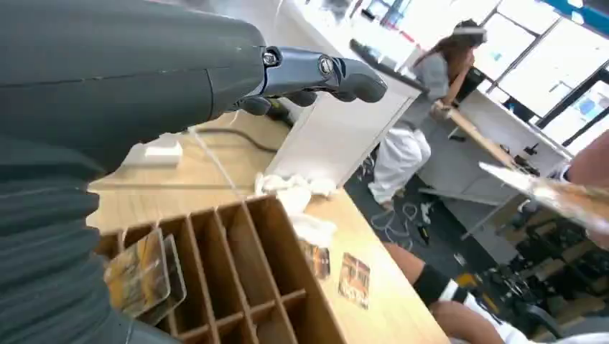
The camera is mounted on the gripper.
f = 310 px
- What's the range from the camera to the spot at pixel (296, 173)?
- 50.1 cm.
